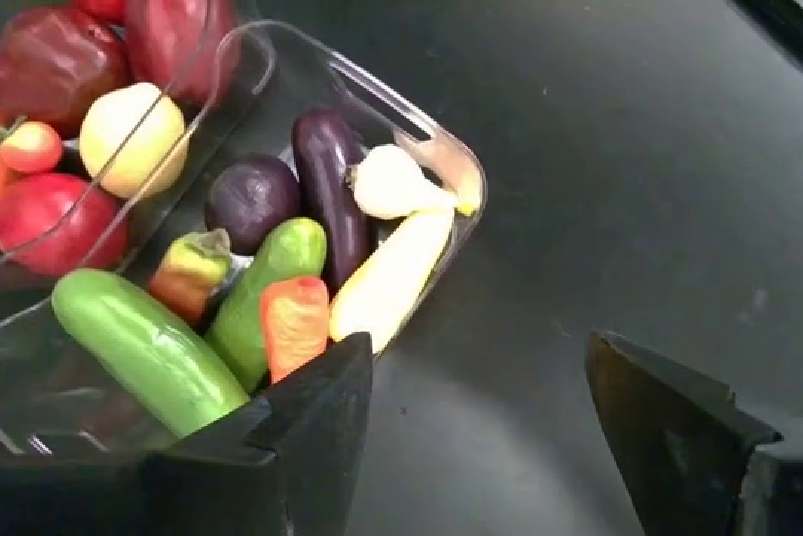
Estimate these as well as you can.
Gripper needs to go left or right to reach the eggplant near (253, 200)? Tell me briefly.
Left, as far as I can tell.
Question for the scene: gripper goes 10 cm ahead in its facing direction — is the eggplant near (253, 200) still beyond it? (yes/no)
Yes
